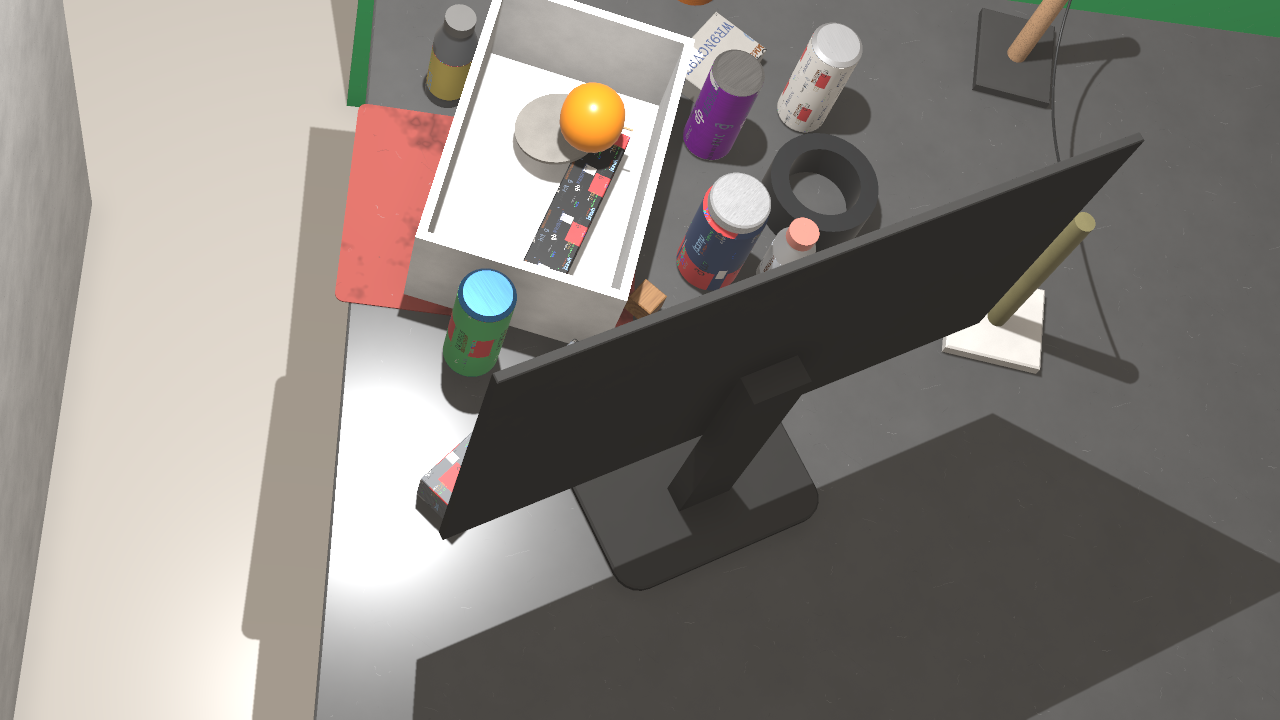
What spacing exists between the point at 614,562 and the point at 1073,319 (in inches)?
22.54

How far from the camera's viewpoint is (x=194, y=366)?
2437 millimetres

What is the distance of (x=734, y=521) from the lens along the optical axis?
5.540 ft

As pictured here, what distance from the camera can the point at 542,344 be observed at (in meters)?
1.731

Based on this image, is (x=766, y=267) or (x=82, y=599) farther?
(x=82, y=599)

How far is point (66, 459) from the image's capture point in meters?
2.349

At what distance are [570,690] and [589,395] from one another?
15.96 inches

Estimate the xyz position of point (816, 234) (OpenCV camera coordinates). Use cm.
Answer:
(17.0, -12.1, 172.6)

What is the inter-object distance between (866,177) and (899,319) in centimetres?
34.3

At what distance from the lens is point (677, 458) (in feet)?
5.585

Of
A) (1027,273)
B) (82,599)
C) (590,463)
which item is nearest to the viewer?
(590,463)

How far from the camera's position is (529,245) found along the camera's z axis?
5.793 ft

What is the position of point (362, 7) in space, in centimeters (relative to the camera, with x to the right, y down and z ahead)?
(-37.5, -47.6, 241.8)

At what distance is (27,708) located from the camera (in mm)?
2216

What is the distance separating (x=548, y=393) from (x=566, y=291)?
40.0 centimetres

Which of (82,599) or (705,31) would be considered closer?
(705,31)

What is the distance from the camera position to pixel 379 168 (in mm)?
1769
